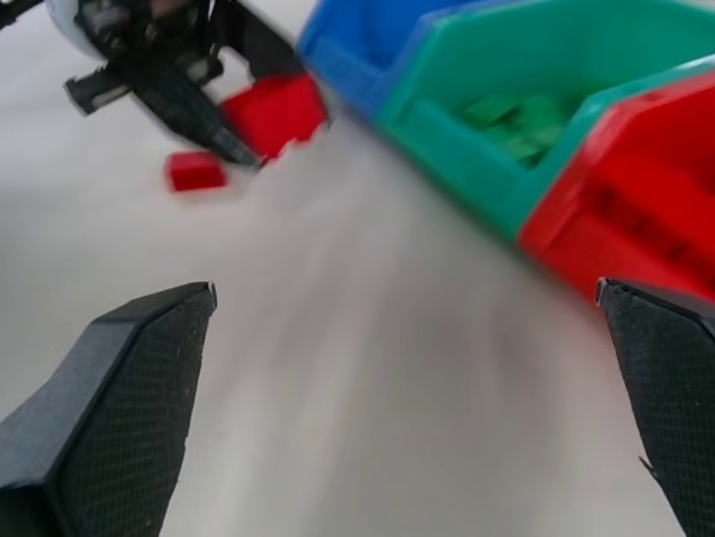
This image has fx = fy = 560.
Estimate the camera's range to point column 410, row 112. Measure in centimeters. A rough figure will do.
~29 centimeters
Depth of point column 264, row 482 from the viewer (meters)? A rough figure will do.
~0.20 meters
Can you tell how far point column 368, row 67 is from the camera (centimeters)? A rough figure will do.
~32 centimeters
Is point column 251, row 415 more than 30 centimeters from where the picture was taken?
no
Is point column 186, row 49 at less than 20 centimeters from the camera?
no
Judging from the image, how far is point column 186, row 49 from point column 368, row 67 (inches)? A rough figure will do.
~5 inches
